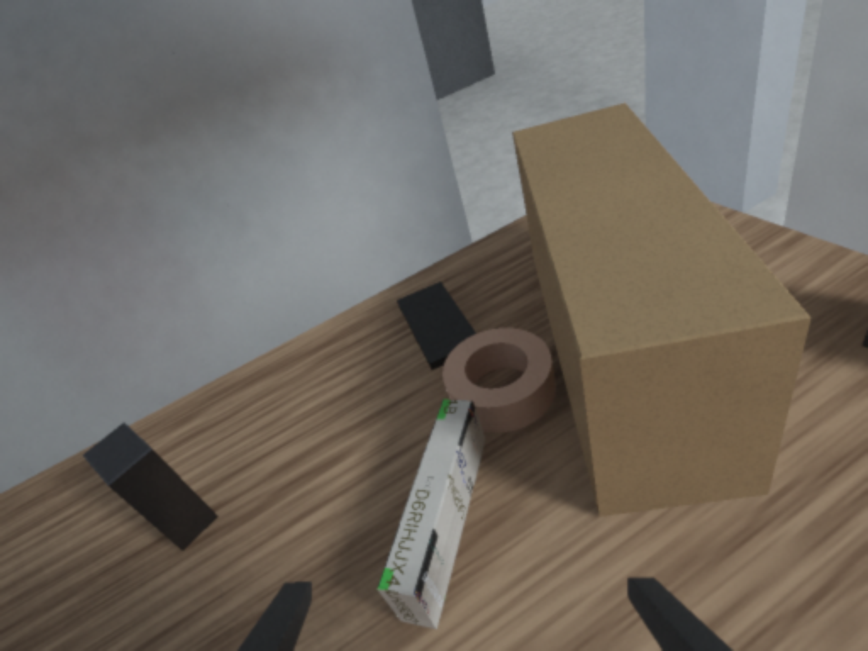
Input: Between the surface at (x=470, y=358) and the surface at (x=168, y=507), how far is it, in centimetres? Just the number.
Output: 15.8
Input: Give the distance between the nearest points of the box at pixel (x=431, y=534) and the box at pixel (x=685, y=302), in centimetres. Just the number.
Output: 4.3
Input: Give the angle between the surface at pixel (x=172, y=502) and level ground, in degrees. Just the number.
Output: 90
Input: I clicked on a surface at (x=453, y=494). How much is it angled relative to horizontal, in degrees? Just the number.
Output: 88
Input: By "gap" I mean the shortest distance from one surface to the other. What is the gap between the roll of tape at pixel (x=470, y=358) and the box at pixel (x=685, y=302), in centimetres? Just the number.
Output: 0.5
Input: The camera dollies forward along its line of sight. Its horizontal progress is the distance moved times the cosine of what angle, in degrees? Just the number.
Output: 38
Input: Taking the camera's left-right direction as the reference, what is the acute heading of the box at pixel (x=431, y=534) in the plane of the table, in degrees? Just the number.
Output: 73
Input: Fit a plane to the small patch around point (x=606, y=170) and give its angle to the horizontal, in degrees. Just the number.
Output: 0
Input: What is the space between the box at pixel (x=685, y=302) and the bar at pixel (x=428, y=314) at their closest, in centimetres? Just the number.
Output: 4.0
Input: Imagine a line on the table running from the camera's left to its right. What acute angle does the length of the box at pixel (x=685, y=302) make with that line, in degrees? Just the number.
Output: 90
